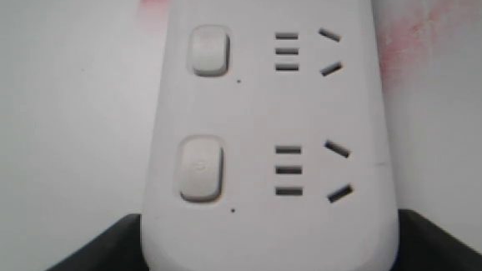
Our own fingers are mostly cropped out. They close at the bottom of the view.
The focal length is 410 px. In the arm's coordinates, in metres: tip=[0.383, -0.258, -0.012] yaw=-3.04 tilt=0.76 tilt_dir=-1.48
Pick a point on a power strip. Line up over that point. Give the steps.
Power strip: at (275, 243)
Where the gripper would land: (271, 259)
Gap right in the picture ≈ 0.000 m
Gap up in the picture ≈ 0.001 m
Picture right, in the arm's axes = (cos(yaw), sin(yaw)) = (cos(-3.04), sin(-3.04)) = (-0.995, -0.101)
Picture up, in the arm's axes = (-sin(yaw), cos(yaw)) = (0.101, -0.995)
Move = gap right × picture right + gap up × picture up = 0.000 × (-0.995, -0.101) + 0.001 × (0.101, -0.995) = (0.000, -0.001) m
Goal = tip + move = (0.383, -0.258) + (0.000, -0.001) = (0.383, -0.259) m
Length of the move = √(0.000² + (-0.001)²) = 0.001 m
Lined up before the move (within 0.02 m)? 0.001 < 0.02, so yes
